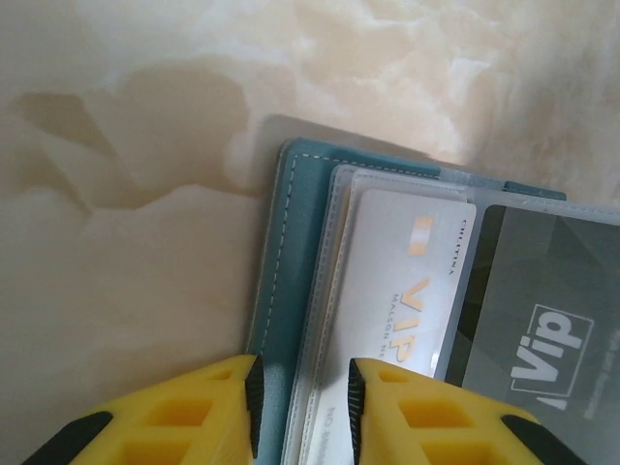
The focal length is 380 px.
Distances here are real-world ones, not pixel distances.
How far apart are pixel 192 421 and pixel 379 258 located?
55mm

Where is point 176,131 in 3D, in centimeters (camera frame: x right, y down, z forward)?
(-2.5, -2.0, 7.4)

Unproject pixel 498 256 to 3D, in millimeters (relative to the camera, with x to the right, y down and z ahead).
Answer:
(65, 7, 127)

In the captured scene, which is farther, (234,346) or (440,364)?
(440,364)

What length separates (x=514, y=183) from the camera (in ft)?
0.496

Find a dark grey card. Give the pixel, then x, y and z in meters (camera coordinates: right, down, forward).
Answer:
[543,300], at (0.075, 0.020, 0.117)

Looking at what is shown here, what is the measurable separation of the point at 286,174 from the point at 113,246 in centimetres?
3.7

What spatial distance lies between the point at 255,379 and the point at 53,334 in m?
0.040

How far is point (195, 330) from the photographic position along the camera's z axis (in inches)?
3.40

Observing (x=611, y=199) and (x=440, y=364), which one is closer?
(x=440, y=364)

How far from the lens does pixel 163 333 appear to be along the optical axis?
82 mm

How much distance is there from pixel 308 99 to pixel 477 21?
69 millimetres

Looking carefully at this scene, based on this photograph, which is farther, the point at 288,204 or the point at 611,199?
the point at 611,199

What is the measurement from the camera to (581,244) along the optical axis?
10.8 centimetres

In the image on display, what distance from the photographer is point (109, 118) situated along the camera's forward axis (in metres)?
0.067

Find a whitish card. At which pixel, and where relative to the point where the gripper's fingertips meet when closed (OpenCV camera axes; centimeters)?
[403,281], offset (2.7, -2.2, 1.1)

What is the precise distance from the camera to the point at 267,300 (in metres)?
0.089

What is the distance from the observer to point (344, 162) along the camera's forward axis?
0.089 metres

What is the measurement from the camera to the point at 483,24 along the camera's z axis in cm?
12.0
